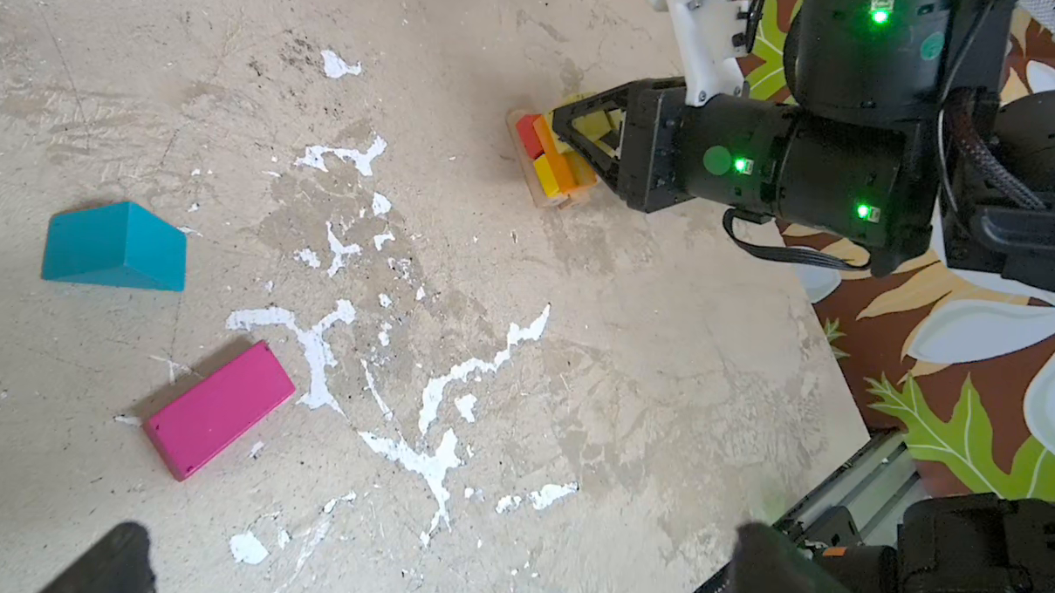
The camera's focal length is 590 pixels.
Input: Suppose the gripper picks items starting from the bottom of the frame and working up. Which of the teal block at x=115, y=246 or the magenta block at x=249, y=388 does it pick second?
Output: the teal block
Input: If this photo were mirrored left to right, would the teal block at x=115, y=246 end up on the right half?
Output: yes
